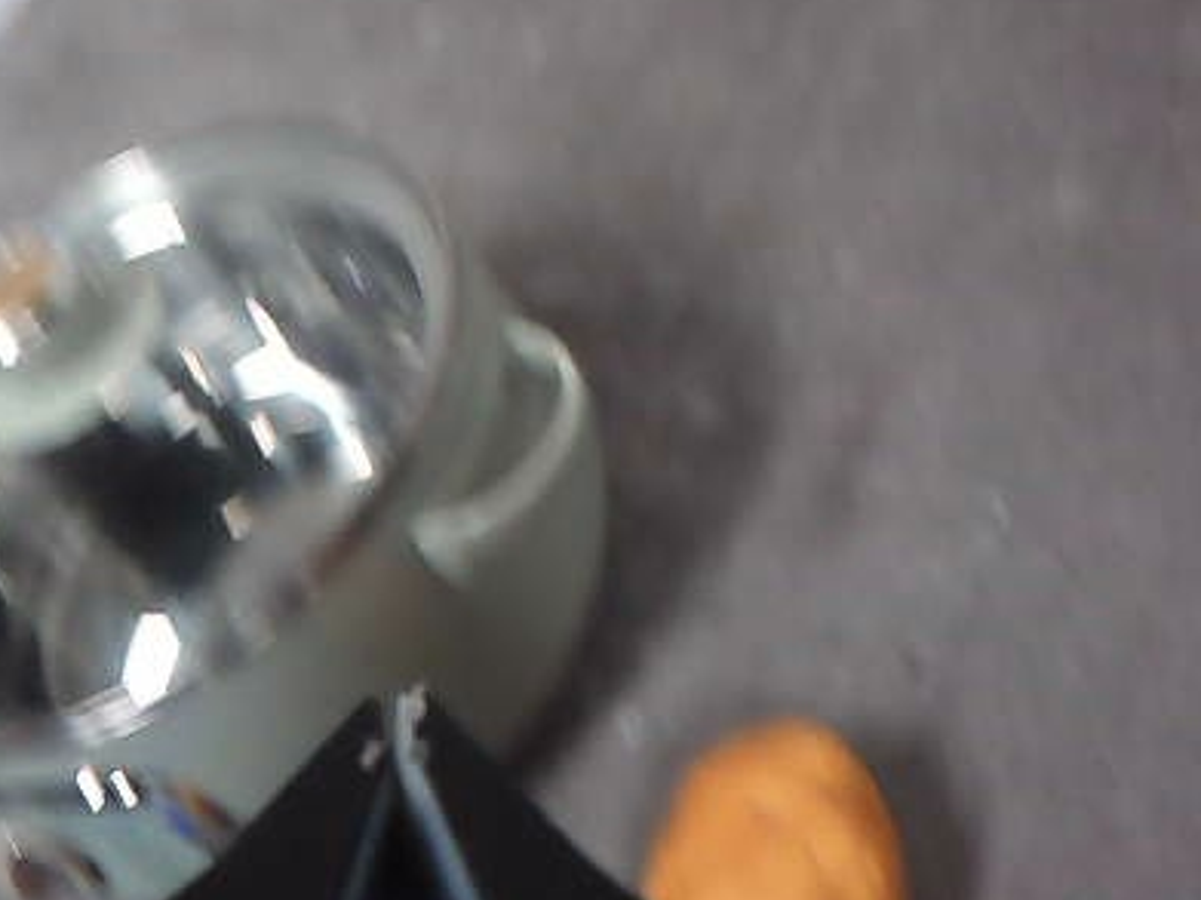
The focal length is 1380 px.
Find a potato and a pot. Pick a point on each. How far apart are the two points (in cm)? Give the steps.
Potato: at (781, 867), depth ≈ 34.2 cm
Pot: at (514, 505), depth ≈ 36.0 cm
Gap across the image ≈ 10.9 cm
Depth gap = 36.0 - 34.2 = 1.8 cm
Distance = √(gap across the image² + depth gap²) = √(10.9² + 1.8²) = 11.0 cm
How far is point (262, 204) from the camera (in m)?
0.48
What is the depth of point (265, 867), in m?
0.10
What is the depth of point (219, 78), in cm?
82.1
